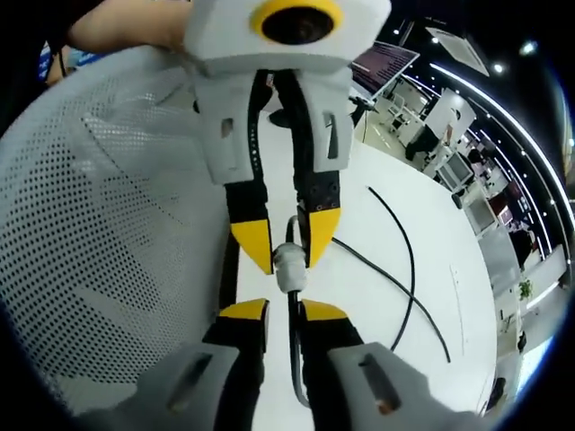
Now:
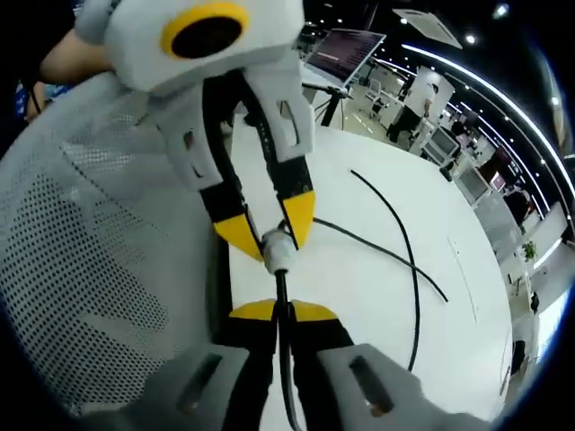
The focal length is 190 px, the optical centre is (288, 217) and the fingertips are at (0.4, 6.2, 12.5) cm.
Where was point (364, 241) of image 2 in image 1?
[372, 264]
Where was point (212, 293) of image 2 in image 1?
[216, 293]
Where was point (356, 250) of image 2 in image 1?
[362, 273]
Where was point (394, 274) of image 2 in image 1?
[393, 301]
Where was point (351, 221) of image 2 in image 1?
[362, 242]
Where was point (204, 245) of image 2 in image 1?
[215, 242]
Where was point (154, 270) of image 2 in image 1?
[160, 260]
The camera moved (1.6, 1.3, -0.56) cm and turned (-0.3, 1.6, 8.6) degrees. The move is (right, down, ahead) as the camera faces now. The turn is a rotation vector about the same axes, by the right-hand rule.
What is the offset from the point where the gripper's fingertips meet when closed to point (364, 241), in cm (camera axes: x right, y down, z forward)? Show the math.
In image 1: (372, 264)
Lens distortion: small
Corrected for the turn = (372, 264) rotated by (0.3, -1.6, -8.6) degrees = (372, 250)
Disparity in y = 250 - 241 = 9 px, too small to triangulate
Depth ≈ 30.0 cm
Right of the camera ≈ 12.8 cm
Down from the camera ≈ 3.9 cm
From the fingertips = (right, down, depth) - fingertips = (12.8, 3.9, 30.0) - (0.4, 6.2, 12.5) = (12.4, -2.3, 17.5) cm
If I closed now, would that point be between the fingertips? no
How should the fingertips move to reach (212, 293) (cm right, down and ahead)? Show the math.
In image 1: (216, 293)
Lens distortion: too large to triangulate
Depth ≈ 19.8 cm
Right of the camera ≈ -8.9 cm
Down from the camera ≈ 8.9 cm
From the fingertips = (right, down, depth) - fingertips = (-8.9, 8.9, 19.8) - (0.4, 6.2, 12.5) = (-9.3, 2.7, 7.3) cm
If I closed now, would that point be between the fingertips? no
